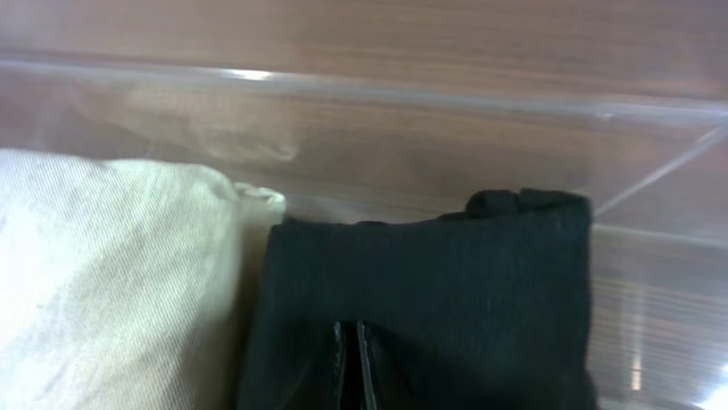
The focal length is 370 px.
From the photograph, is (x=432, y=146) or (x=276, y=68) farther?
(x=276, y=68)

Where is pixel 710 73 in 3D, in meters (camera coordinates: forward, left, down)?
(0.166, -0.158, -0.059)

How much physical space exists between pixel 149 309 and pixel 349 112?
0.407 feet

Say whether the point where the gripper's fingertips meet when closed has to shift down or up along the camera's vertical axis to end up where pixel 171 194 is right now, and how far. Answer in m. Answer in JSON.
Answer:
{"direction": "up", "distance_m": 0.038}

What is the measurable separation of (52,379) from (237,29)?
0.182 m

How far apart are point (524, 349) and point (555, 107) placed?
4.73 inches

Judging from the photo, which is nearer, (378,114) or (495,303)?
(495,303)

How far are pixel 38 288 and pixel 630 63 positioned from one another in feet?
0.801

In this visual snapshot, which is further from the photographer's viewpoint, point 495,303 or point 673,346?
point 673,346

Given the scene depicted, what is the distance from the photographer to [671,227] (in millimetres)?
154

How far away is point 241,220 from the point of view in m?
0.125

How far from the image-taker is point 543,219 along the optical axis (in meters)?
0.104

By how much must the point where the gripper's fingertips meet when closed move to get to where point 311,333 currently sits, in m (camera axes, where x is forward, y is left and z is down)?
(0.003, 0.013, 0.000)

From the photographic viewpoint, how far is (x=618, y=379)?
145 millimetres

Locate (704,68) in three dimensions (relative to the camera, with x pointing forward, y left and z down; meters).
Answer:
(0.166, -0.156, -0.061)

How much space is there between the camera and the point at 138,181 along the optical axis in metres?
0.115

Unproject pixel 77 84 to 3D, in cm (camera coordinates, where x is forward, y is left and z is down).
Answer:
(21.3, 16.5, -6.9)

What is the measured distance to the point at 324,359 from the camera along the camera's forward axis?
70 millimetres

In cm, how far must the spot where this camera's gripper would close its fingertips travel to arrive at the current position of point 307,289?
1.9

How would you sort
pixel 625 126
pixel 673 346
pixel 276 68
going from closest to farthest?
pixel 673 346 → pixel 625 126 → pixel 276 68

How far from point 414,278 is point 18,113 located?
0.834 feet

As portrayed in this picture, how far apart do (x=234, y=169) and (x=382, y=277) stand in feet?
0.387

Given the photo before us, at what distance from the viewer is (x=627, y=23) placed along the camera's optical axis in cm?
17.6

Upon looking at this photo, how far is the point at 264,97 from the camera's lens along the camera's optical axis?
0.194 m

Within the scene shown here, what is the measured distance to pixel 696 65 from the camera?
0.548 ft

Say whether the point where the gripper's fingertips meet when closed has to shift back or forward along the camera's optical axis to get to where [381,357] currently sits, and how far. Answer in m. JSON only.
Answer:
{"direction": "back", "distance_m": 0.024}

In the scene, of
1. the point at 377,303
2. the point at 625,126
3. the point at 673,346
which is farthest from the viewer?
the point at 625,126
